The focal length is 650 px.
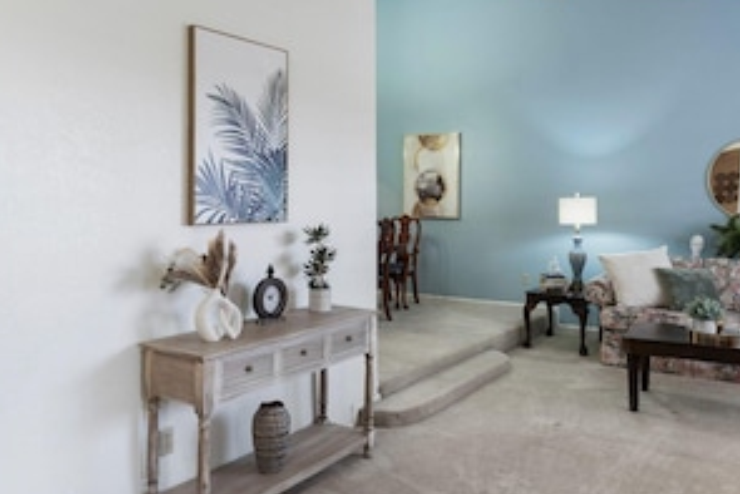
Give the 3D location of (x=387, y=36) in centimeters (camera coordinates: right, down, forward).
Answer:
(25, -264, 788)

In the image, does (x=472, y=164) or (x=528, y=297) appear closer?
(x=528, y=297)

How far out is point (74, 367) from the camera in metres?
2.50

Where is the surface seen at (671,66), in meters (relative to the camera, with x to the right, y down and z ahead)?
(2.92, -1.76, 5.97)

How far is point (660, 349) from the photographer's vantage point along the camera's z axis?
164 inches

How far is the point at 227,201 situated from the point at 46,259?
2.83 feet

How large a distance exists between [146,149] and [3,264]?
70cm

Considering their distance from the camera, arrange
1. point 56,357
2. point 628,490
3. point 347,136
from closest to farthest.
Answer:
point 56,357, point 628,490, point 347,136

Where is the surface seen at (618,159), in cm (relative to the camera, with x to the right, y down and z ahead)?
(253, -91, 637)

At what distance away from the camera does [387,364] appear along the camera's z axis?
464 cm

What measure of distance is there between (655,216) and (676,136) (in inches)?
31.5

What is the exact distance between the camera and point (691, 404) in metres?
4.28

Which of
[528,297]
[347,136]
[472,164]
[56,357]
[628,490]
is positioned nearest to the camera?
[56,357]

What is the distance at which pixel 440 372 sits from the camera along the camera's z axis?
482 centimetres

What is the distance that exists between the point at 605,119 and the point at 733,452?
3811mm

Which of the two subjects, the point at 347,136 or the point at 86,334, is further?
the point at 347,136

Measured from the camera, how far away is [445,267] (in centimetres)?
765

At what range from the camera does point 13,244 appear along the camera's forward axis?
2.29 m

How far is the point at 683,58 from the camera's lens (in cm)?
589

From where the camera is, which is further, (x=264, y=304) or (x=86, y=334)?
(x=264, y=304)

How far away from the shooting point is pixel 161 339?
2776 millimetres

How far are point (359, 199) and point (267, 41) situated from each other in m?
1.14

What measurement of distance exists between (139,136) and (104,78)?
26cm
